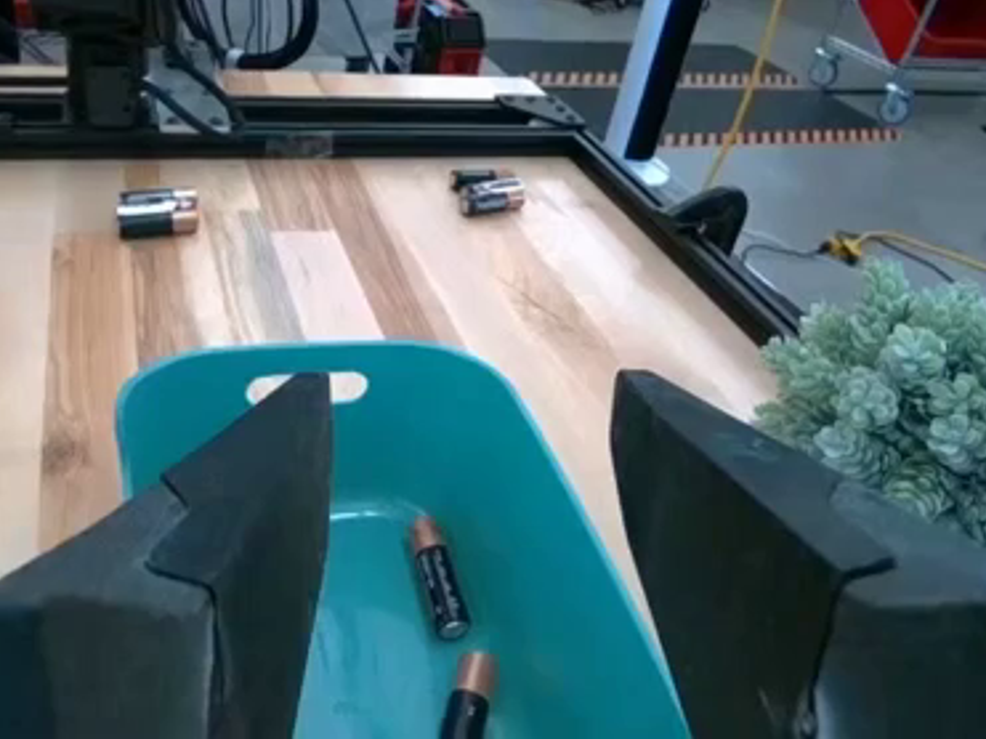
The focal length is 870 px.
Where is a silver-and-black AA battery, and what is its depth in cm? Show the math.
Pixel: (453, 620)
Opposite edges: (418, 520), (456, 636)
Span in the image = √((456 − 418)² + (636 − 520)²) = 122 px
True span ≈ 4.8 cm
Distance from the camera = focal length × true span ÷ span in the image = 870 × 4.8 ÷ 122 = 34.2 cm
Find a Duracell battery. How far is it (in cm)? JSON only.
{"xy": [474, 673], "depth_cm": 29.3}
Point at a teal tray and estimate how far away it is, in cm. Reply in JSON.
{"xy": [439, 442], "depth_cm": 34.8}
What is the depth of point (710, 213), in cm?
59.9
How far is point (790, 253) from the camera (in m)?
2.411
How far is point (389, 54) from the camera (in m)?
2.470
